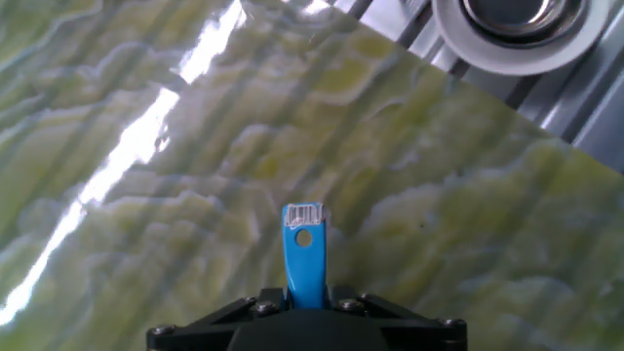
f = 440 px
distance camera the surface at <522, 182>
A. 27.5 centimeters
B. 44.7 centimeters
A. 27.5 centimeters

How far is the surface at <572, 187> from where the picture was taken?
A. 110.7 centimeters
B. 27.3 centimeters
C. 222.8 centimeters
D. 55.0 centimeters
B. 27.3 centimeters

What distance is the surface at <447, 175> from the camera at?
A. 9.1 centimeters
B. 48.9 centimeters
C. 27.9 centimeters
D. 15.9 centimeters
C. 27.9 centimeters

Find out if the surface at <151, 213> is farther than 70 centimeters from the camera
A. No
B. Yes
A. No

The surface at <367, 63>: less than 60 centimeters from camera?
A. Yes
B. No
A. Yes

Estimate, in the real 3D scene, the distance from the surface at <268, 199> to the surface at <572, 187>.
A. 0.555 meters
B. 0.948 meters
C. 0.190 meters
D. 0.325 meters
C. 0.190 meters

